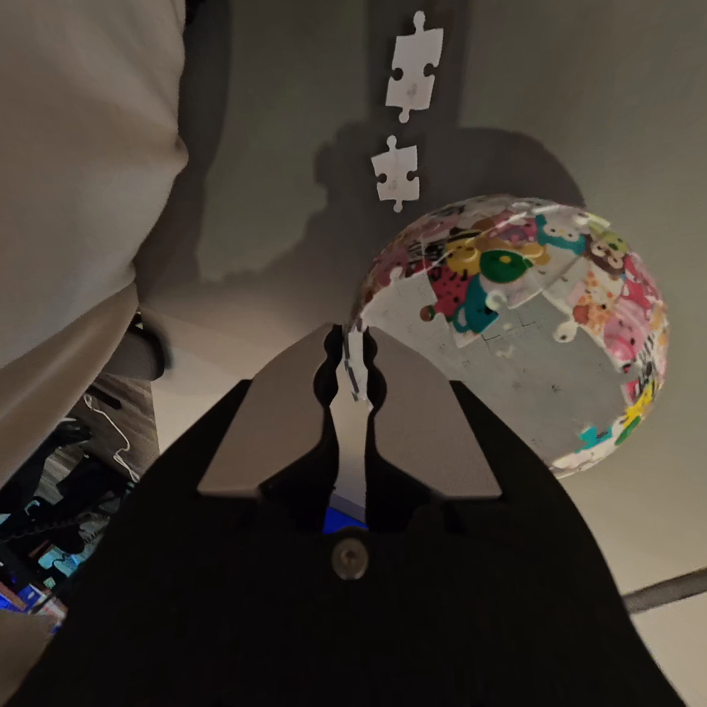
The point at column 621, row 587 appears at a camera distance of 11.1 in.
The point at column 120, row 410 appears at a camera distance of 80.1 in.
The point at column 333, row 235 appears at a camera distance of 8.6 in.
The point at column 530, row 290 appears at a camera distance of 3.4 in.
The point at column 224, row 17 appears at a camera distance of 7.0 in.
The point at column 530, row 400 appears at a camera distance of 3.7 in.
